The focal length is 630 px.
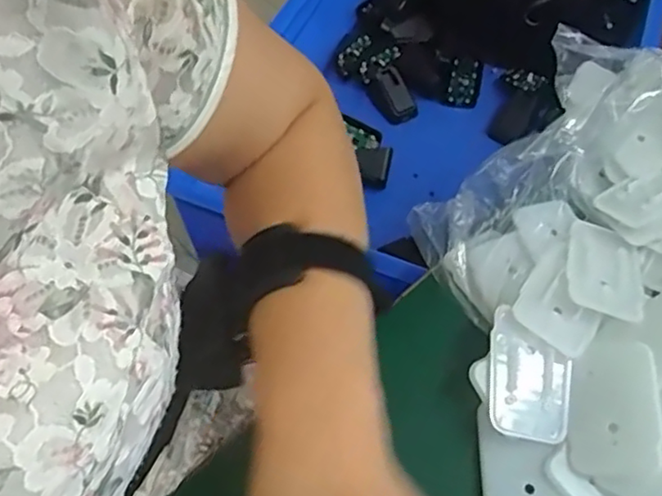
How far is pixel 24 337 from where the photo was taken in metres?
0.19

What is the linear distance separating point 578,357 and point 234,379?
0.590 ft

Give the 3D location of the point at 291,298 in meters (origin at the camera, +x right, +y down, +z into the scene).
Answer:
(-0.017, 0.022, 0.279)

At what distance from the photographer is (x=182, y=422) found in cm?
33.4

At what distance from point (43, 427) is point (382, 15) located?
74.7cm

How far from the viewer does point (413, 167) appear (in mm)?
748

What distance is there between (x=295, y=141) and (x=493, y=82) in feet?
1.85

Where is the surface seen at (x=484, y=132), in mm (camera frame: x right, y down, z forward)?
(192, -145, 774)

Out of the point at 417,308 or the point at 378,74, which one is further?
the point at 378,74

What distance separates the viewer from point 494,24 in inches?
31.00

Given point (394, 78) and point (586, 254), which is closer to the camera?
point (586, 254)

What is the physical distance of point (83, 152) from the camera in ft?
0.59

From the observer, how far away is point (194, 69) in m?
0.23

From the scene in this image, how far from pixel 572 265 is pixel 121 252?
0.839 feet

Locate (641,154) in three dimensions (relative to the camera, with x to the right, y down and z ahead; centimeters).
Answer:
(20.3, -6.1, 39.8)

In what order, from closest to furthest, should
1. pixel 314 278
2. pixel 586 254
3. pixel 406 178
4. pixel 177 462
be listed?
pixel 314 278
pixel 177 462
pixel 586 254
pixel 406 178

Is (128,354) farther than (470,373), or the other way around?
(470,373)

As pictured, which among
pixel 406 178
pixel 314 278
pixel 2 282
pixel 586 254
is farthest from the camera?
pixel 406 178

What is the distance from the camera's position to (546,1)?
0.74m

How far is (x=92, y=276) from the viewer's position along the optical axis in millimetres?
199

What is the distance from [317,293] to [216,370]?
0.237ft

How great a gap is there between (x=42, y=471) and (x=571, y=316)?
0.867 ft

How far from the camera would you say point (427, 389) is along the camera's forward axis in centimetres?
35.5
